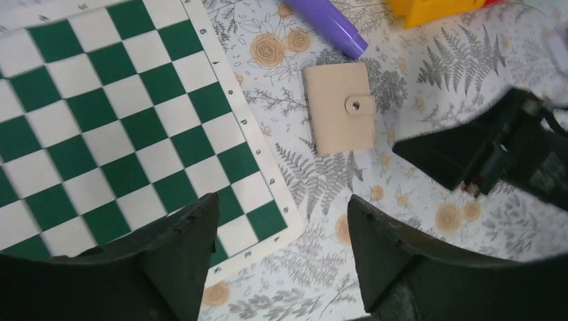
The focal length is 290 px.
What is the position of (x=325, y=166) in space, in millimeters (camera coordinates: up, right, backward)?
(-4, 49, -350)

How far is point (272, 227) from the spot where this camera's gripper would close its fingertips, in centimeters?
19.0

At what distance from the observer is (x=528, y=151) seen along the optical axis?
0.230 metres

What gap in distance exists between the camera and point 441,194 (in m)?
0.389

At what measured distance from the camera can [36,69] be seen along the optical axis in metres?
0.278

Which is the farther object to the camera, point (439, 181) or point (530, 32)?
point (530, 32)

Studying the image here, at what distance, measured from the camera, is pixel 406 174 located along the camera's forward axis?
1.235ft

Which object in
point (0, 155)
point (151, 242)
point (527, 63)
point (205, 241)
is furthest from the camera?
point (527, 63)

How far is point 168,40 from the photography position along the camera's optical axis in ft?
1.008

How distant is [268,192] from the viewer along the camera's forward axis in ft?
1.085

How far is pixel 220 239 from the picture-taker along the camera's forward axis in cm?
31.7

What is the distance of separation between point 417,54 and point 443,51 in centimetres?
4.3

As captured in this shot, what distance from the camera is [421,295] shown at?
6.6cm

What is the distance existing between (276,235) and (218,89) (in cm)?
17.7

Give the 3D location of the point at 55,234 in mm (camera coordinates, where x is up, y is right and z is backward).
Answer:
(-70, -226, -280)

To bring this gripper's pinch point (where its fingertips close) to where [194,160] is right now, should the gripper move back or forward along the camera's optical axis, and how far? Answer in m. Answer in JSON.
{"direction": "forward", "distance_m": 0.162}

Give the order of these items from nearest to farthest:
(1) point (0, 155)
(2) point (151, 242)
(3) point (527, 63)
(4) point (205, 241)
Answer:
(2) point (151, 242), (4) point (205, 241), (1) point (0, 155), (3) point (527, 63)

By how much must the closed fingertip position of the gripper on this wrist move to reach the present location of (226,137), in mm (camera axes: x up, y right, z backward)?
(48, -63, -171)

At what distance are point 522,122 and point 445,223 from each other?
7.97 inches

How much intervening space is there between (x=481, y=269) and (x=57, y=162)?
348 mm

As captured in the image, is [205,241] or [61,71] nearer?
[205,241]

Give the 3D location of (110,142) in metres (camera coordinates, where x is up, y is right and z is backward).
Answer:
(0.021, -0.178, -0.292)

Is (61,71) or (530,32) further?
(530,32)

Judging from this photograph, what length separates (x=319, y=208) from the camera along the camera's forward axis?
0.347m

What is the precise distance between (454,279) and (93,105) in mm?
336

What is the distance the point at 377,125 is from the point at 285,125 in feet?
0.396

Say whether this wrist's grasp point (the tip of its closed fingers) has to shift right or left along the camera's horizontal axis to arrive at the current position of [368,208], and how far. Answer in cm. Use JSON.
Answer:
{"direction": "right", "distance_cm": 3.6}
